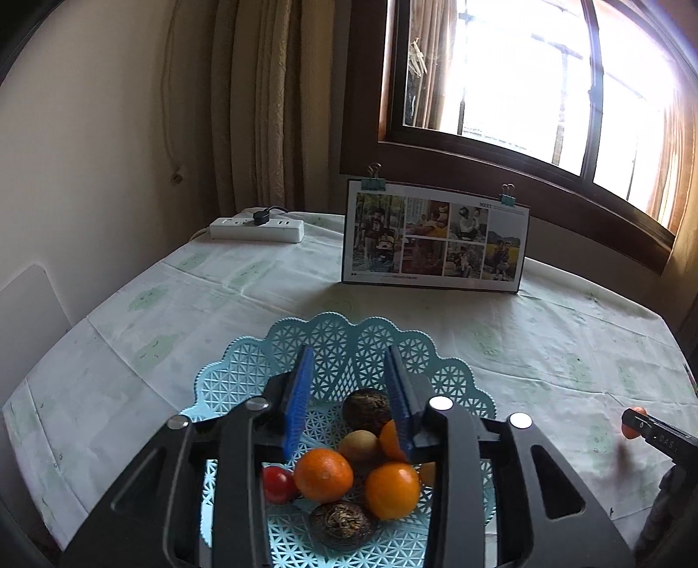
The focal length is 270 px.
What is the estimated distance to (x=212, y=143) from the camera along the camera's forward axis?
2.158 feet

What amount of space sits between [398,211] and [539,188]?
57.3 cm

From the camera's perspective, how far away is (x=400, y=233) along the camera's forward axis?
35.9cm

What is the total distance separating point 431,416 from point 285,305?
27.7 cm

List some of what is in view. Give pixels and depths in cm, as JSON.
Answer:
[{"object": "photo board", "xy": [434, 240], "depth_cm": 36.1}, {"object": "blue basket", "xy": [244, 375], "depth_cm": 19.5}, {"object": "kiwi", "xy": [358, 445], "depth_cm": 16.3}, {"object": "white power strip", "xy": [257, 229], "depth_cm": 46.6}, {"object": "bench", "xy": [174, 314], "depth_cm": 29.2}]

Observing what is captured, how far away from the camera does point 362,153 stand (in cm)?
74.5

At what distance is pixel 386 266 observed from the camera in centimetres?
37.1

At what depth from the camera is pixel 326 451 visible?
5.90 inches

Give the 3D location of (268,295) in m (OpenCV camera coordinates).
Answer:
(-0.102, 0.010, 0.342)

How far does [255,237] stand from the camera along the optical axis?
18.49 inches

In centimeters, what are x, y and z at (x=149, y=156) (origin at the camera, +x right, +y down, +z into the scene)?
(-53.3, -35.3, 51.7)

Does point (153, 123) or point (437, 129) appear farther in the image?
point (437, 129)

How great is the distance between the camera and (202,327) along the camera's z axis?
0.281 m

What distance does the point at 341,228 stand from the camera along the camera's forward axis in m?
0.519

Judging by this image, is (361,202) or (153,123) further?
(153,123)

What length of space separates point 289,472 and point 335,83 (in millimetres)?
869

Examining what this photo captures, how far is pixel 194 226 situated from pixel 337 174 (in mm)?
491

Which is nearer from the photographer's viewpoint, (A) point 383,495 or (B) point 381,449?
(A) point 383,495
